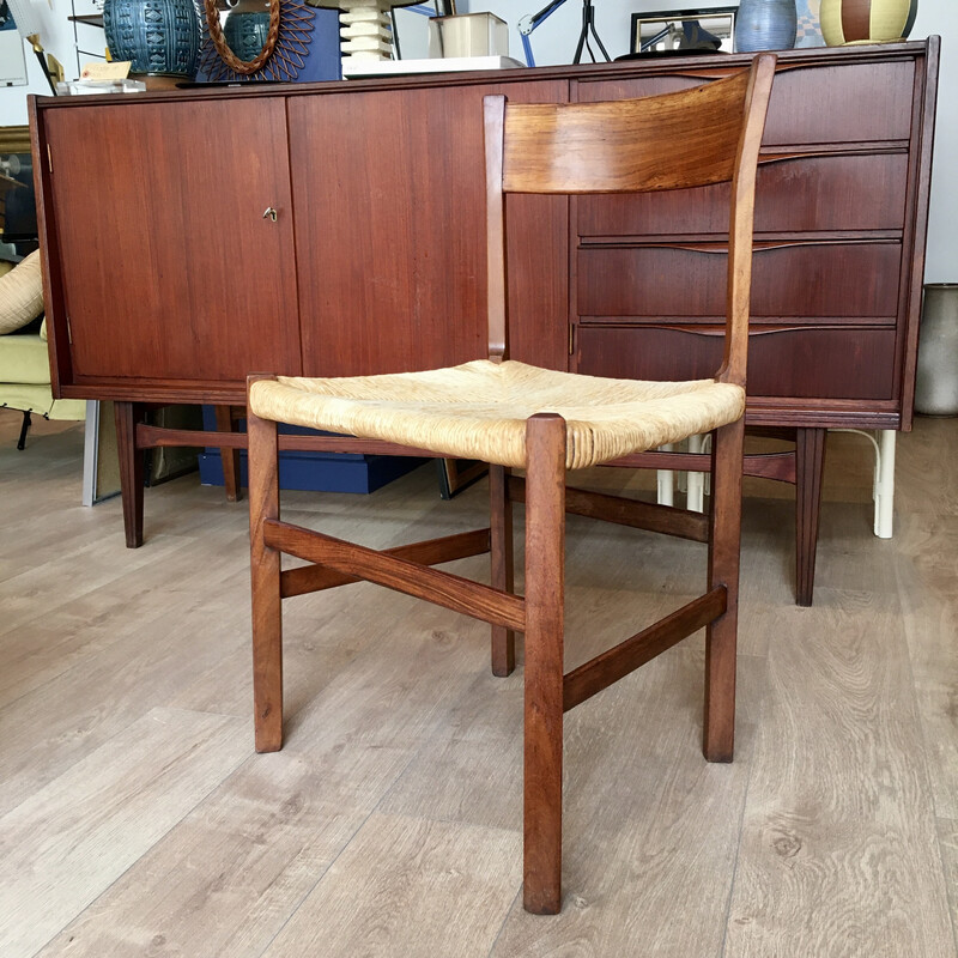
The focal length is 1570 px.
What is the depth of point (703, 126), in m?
1.717
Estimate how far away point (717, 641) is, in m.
1.762
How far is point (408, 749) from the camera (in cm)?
183.3
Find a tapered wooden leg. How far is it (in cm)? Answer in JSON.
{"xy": [544, 661], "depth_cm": 149.7}
